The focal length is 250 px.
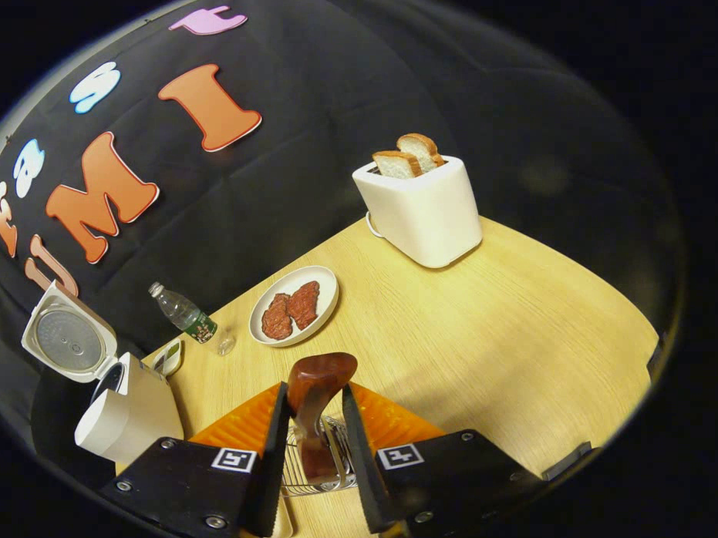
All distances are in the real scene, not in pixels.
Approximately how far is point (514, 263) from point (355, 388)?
0.933 ft

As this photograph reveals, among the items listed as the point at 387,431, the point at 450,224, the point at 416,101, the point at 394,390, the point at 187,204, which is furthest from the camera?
the point at 416,101

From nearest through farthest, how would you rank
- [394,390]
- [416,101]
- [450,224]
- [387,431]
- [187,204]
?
[387,431]
[394,390]
[450,224]
[187,204]
[416,101]

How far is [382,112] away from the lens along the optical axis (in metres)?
0.515

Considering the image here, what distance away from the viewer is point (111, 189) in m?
0.341

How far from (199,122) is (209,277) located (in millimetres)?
463

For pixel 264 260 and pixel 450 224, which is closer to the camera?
pixel 450 224

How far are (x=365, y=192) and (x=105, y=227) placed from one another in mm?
658

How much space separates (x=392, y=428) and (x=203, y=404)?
44.0 centimetres

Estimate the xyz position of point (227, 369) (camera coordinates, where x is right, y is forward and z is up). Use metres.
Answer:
(-0.248, 0.392, -0.225)

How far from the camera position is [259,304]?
0.480 metres

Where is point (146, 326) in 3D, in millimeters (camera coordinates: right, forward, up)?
(-667, 548, -210)

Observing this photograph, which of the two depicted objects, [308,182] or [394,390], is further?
[308,182]

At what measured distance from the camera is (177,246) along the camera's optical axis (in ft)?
1.637

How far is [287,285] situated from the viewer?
501 mm

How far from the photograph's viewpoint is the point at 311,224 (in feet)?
2.000

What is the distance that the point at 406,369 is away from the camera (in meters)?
0.257

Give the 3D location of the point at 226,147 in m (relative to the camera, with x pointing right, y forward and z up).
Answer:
(-0.283, 0.436, 0.321)

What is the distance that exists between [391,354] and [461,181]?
0.833 ft

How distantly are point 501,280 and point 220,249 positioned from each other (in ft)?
1.976

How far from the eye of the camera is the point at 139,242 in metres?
0.443

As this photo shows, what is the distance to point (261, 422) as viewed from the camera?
0.088m

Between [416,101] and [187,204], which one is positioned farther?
[416,101]
